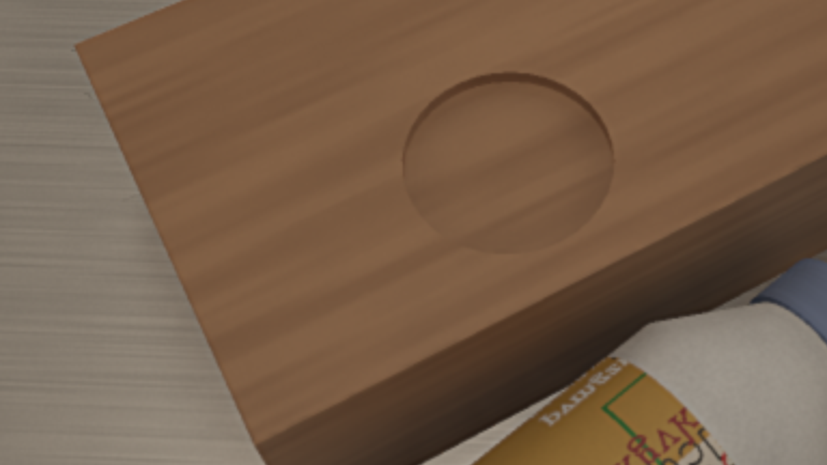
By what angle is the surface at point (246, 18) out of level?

0 degrees.

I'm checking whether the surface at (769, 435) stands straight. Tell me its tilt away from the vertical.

63 degrees.

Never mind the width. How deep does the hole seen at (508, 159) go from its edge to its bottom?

3 mm.

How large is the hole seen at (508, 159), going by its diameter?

41 mm.

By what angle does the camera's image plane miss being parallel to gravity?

62 degrees.

